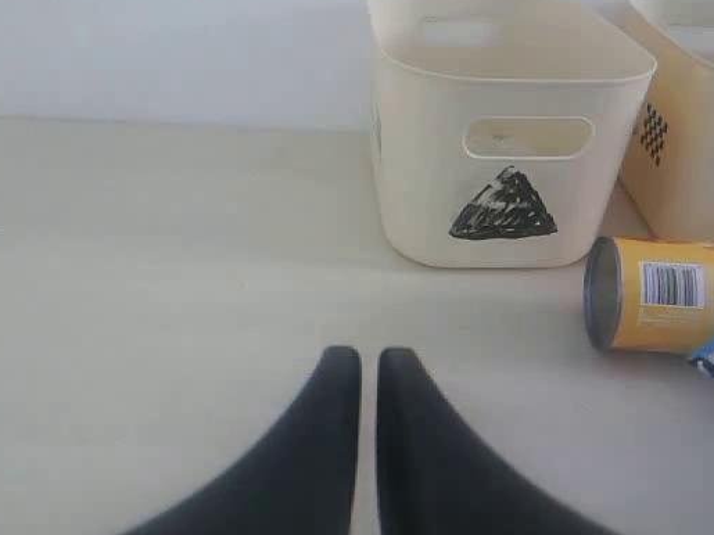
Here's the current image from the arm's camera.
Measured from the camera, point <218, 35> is 64 cm away.
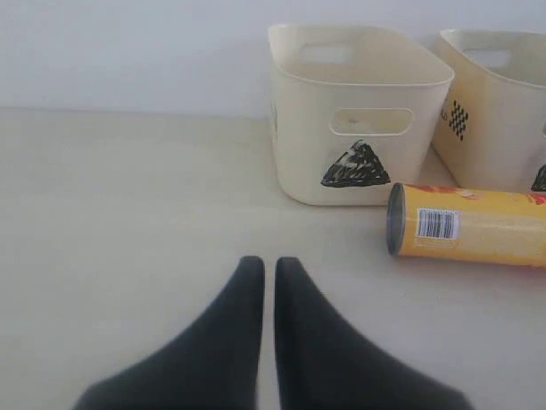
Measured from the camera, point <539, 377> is 32 cm away.
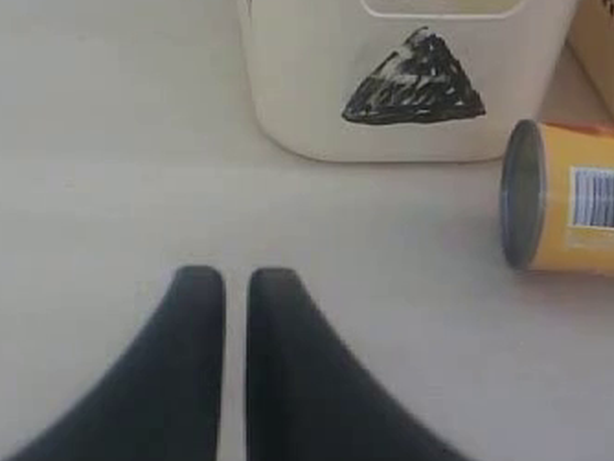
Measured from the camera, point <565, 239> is 38 cm away.
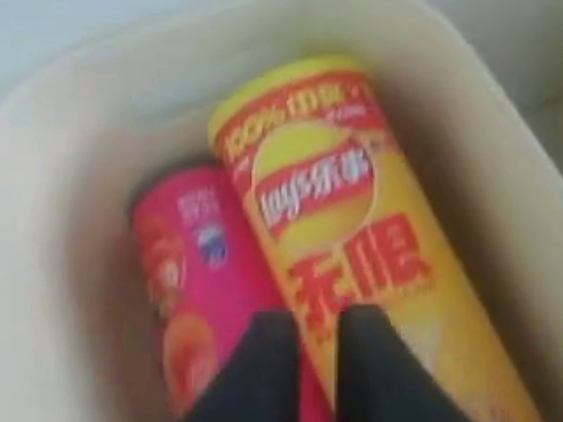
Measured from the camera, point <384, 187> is 34 cm away.
